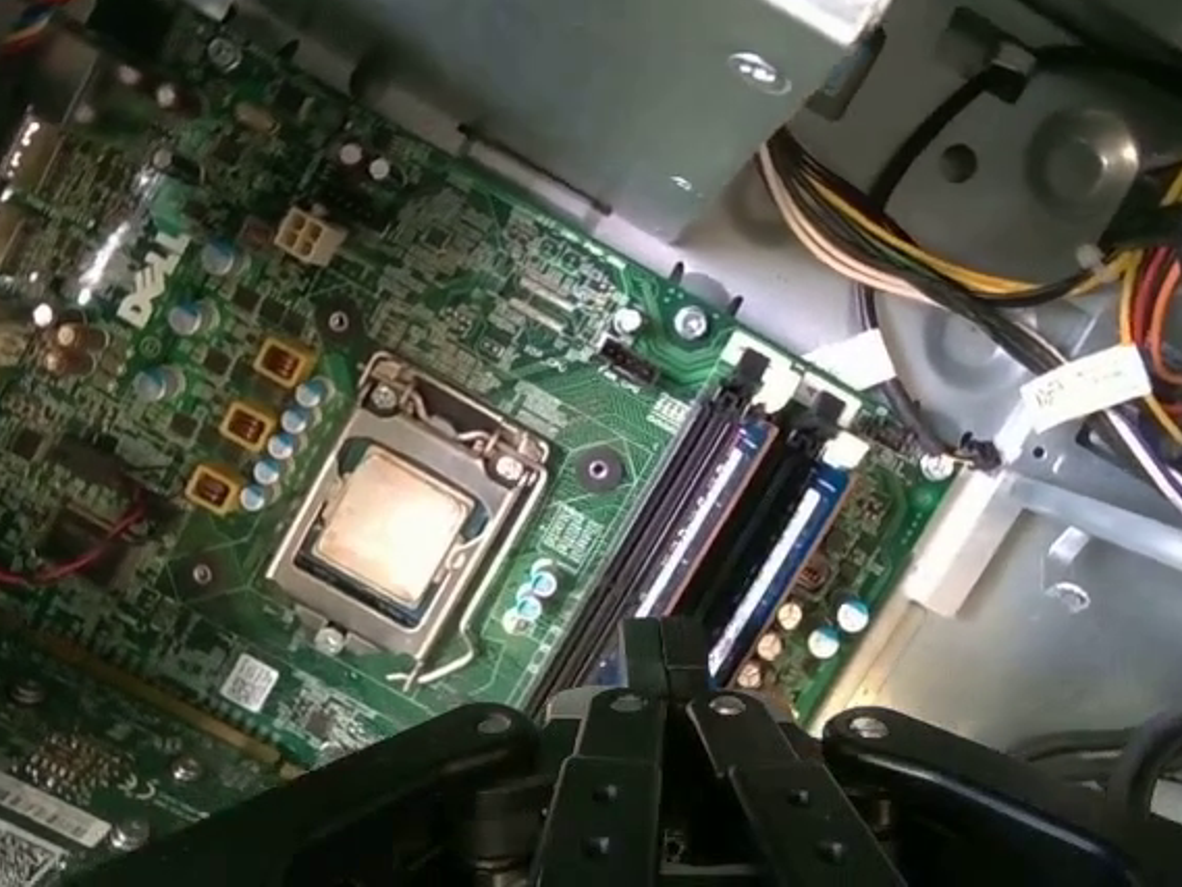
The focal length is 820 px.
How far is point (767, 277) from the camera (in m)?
0.21
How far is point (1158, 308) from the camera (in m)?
0.17
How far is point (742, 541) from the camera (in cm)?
19.1
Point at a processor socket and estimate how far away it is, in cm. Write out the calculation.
Location: (418, 503)
Edges: (350, 639), (470, 399)
Size in pixels = sqrt((470 - 350)**2 + (639 - 399)**2) = 268 px
Actual size ~ 6.9 cm
Depth = focal length * actual size / size in pixels = 820 * 6.9 / 268 = 21.1 cm
